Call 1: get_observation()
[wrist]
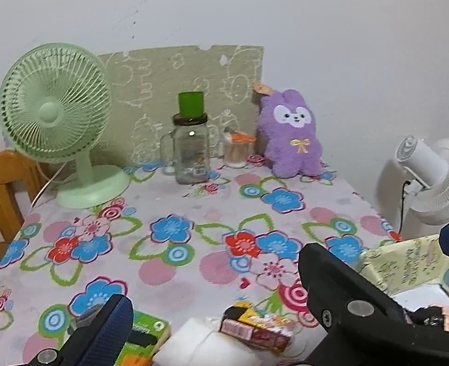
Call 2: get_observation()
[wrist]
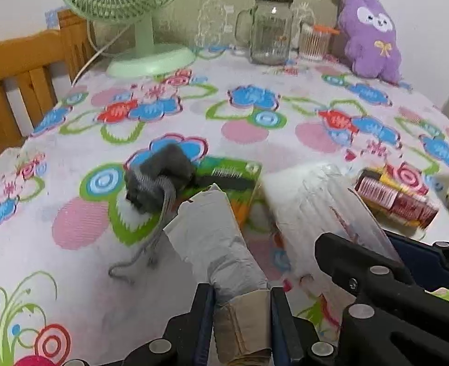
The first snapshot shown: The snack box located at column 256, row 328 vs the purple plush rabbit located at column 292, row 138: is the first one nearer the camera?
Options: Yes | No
Yes
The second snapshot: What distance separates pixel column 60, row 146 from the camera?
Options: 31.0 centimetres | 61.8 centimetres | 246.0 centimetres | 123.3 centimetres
31.0 centimetres
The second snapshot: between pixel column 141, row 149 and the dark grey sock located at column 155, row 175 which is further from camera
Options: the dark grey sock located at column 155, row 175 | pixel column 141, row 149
pixel column 141, row 149
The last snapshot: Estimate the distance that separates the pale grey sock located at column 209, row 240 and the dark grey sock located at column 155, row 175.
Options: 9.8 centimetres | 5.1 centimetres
9.8 centimetres
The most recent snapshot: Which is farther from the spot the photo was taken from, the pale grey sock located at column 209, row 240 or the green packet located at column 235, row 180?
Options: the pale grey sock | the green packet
the green packet
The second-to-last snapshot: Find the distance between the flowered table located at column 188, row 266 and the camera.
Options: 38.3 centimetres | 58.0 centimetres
38.3 centimetres
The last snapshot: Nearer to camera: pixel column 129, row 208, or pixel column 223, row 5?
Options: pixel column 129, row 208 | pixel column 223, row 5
pixel column 129, row 208
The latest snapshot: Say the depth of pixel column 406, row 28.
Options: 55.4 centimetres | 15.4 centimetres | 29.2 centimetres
55.4 centimetres
